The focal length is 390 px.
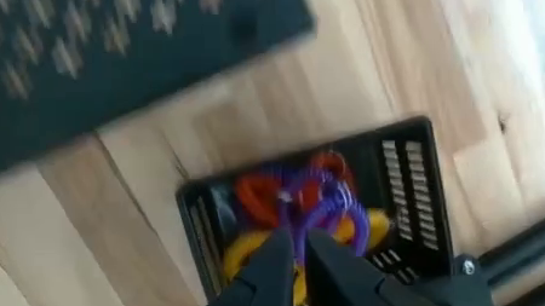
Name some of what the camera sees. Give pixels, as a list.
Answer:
- black mesh basket (403, 186)

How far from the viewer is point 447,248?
238 millimetres

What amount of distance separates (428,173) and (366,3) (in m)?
0.123

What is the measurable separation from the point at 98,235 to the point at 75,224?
0.63 inches

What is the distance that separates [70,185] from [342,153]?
178mm

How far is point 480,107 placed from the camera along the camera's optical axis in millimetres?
294

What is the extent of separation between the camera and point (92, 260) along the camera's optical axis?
25.5 centimetres

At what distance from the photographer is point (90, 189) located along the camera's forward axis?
25.1cm

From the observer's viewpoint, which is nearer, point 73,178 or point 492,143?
point 73,178

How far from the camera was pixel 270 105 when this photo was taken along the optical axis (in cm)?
26.9

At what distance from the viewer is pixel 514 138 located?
30.3cm

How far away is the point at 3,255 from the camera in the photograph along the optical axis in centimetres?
23.7

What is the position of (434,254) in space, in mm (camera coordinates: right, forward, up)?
(104, 250, -66)

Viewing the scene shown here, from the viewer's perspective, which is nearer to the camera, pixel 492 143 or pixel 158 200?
pixel 158 200

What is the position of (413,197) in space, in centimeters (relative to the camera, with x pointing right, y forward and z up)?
(9.1, 25.2, -2.9)

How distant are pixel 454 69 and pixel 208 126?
7.10 inches

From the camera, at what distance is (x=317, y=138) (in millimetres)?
275
